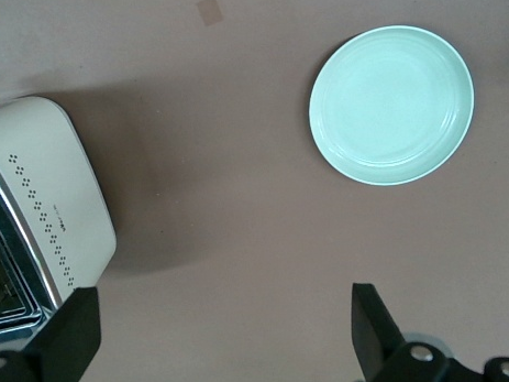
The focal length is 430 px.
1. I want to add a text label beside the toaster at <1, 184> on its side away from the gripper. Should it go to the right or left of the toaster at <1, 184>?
Left
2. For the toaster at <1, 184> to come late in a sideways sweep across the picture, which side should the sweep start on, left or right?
Right
